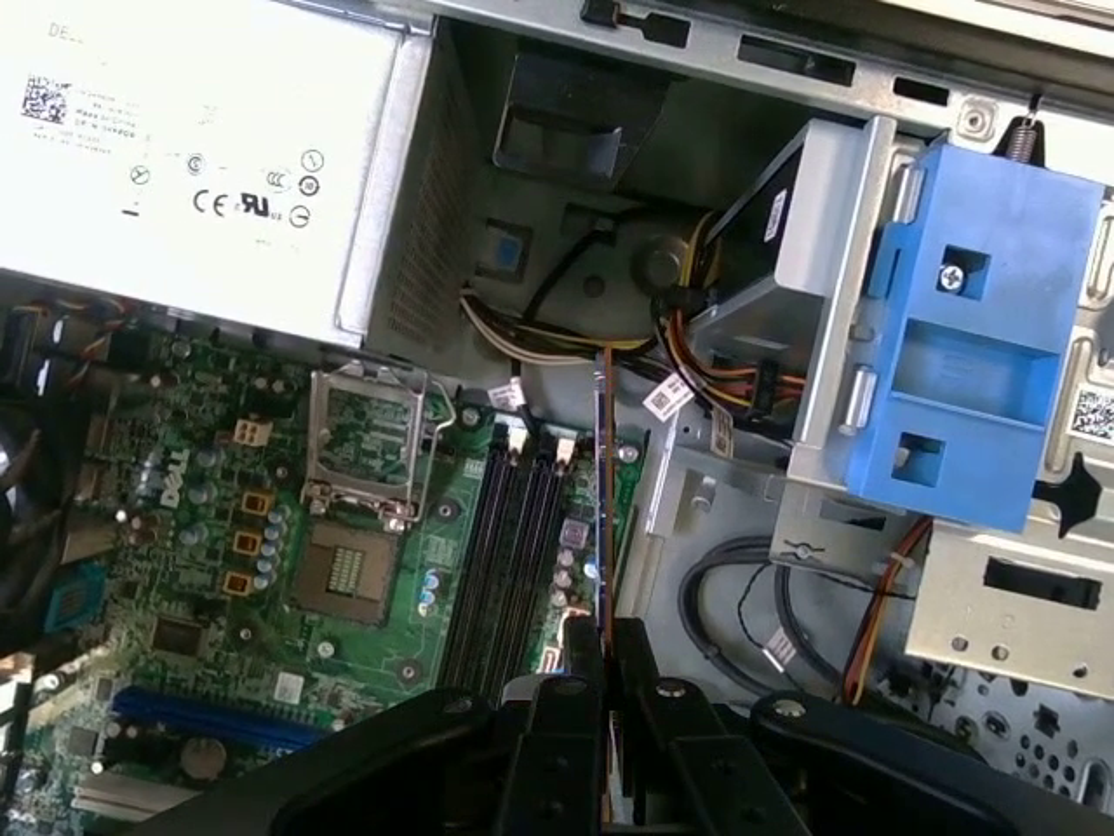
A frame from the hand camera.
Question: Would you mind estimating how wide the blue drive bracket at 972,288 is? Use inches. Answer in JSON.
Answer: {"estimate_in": 1.8}

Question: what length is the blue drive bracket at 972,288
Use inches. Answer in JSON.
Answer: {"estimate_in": 3.2}

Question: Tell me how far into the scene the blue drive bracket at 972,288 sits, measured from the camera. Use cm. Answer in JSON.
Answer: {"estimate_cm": 15.8}

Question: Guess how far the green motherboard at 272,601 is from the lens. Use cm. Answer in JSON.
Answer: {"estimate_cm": 30.8}

